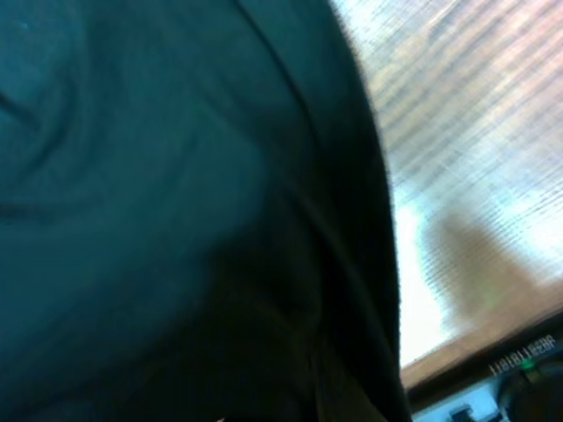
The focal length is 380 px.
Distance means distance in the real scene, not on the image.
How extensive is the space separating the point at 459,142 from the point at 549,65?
59 mm

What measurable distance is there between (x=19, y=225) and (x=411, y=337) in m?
0.277

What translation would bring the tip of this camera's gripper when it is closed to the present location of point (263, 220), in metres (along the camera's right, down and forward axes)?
(-0.017, -0.028, 0.143)

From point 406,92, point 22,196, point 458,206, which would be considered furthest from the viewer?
point 22,196

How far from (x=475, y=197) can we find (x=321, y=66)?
0.396 ft

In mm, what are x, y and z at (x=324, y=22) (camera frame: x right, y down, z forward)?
(23, -100, 200)

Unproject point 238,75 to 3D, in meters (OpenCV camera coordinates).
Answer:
(-0.023, -0.076, 0.214)

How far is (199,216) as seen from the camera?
0.245 meters

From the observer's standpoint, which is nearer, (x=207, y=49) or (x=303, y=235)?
(x=207, y=49)

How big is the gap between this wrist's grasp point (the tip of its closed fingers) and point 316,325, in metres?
0.168

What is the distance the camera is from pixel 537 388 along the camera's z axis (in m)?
0.209

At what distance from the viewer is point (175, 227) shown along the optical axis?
25.0 centimetres

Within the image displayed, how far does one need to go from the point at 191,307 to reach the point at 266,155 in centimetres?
12.1

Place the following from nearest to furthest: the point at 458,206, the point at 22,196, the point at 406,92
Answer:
the point at 406,92
the point at 458,206
the point at 22,196

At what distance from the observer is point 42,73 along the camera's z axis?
226mm

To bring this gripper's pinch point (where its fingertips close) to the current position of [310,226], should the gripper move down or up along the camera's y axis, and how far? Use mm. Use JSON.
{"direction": "up", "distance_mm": 25}

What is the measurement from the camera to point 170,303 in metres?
0.270

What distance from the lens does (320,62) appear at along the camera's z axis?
208mm

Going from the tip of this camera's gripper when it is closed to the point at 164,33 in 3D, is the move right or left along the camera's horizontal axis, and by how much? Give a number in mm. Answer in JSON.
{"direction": "left", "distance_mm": 69}

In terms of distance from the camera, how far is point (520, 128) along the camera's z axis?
0.206 meters

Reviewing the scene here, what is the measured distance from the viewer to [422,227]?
235mm

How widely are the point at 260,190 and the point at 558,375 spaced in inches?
8.36

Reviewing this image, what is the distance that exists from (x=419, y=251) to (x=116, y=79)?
0.690 feet

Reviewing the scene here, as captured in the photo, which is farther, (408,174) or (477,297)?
(477,297)

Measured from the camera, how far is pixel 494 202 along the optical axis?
22.4 centimetres

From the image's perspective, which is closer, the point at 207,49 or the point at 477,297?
the point at 207,49

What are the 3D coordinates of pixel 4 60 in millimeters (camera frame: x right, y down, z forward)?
(-159, -87, 226)
